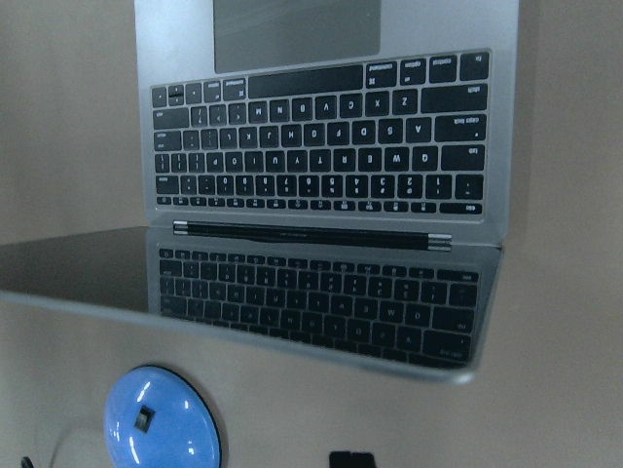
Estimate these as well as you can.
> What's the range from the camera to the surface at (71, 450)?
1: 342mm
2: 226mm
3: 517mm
3
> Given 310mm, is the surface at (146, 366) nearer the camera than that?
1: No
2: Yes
1
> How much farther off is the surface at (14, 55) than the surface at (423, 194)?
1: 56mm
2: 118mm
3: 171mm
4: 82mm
3
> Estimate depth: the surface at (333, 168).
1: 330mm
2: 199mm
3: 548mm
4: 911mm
1
